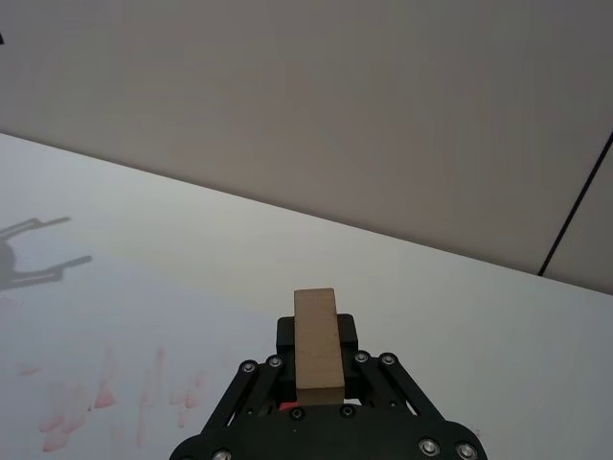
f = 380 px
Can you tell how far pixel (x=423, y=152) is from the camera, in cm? Pixel (x=423, y=152) sits about 39.3 centimeters away.
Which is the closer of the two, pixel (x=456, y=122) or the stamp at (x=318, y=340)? The stamp at (x=318, y=340) is closer.
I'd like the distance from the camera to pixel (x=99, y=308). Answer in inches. It's about 12.5 inches away.
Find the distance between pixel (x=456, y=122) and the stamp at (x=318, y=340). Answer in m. It comes to 0.299 meters.
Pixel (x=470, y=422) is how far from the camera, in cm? Its depth is about 25.7 centimeters.
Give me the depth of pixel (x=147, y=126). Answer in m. I'd say 0.512 meters.
